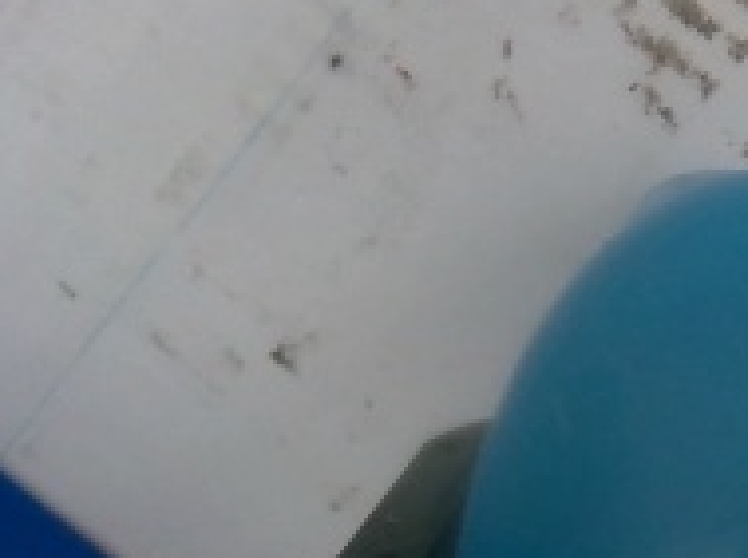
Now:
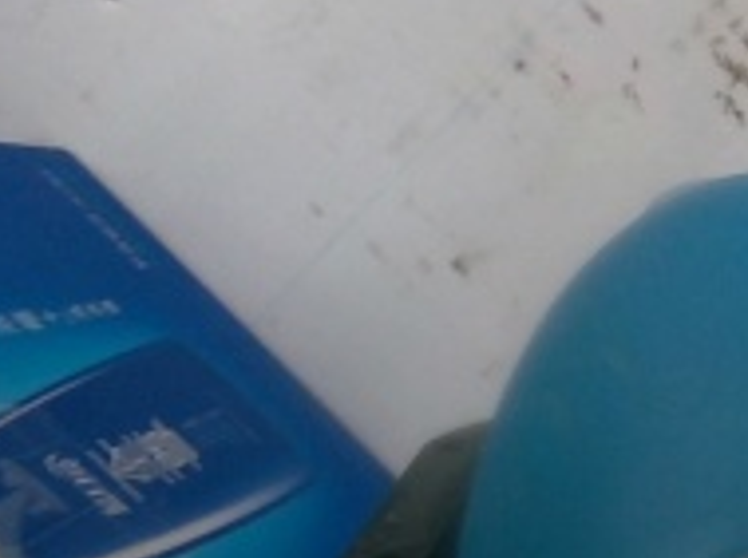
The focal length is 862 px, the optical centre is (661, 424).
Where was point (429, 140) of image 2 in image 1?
[217, 180]
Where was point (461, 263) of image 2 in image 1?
[284, 352]
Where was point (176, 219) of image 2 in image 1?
out of view
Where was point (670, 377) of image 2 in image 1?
moved
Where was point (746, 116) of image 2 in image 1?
[677, 116]
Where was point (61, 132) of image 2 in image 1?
out of view
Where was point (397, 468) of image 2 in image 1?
out of view
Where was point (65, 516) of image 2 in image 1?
out of view
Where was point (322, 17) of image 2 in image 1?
[35, 7]
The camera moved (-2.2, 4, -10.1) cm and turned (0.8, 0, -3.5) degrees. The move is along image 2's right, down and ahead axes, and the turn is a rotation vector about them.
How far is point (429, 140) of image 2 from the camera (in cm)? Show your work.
Same point in image 1: (217, 180)
Lens distortion: small
Corrected for the turn = (217, 180) rotated by (-0.8, 0, 3.5) degrees = (234, 166)
Disparity in x = 234 − 429 = -195 px
Pixels from centre = 234 − 661 = -427 px
Depth = (focal length × move right − pixels from centre × move ahead) ÷ disparity = (862 × (-2.2) − (-427) × (-10.1)) ÷ (-195) = (-1896.4 − 4312.7) ÷ (-195) = -6209.1 ÷ (-195) = 31.8 cm
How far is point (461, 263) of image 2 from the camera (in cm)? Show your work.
Same point in image 1: (284, 352)
Lens distortion: small
Corrected for the turn = (284, 352) rotated by (-0.8, 0, 3.5) degrees = (289, 341)
Disparity in x = 289 − 461 = -172 px
Pixels from centre = 289 − 661 = -372 px
Depth = (focal length × move right − pixels from centre × move ahead) ÷ disparity = (862 × (-2.2) − (-372) × (-10.1)) ÷ (-172) = (-1896.4 − 3757.2) ÷ (-172) = -5653.6 ÷ (-172) = 32.9 cm
